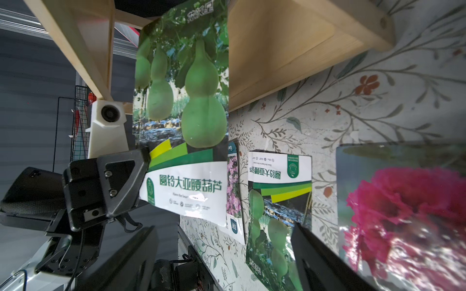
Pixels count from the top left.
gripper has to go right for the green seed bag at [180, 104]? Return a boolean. false
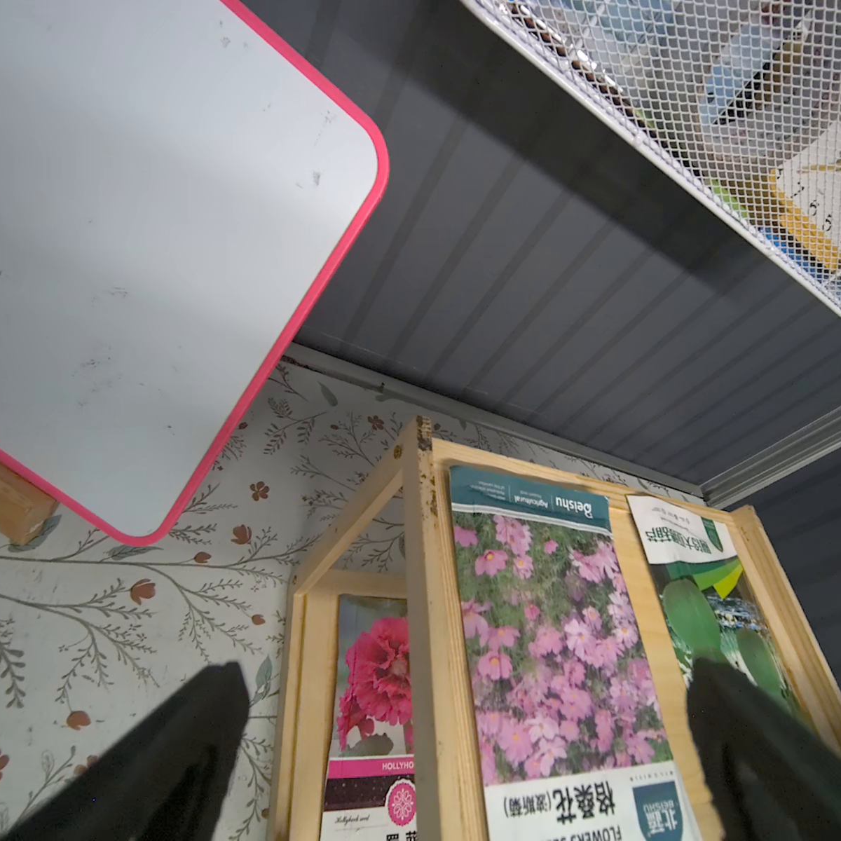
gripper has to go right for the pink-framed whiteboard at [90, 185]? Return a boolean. false
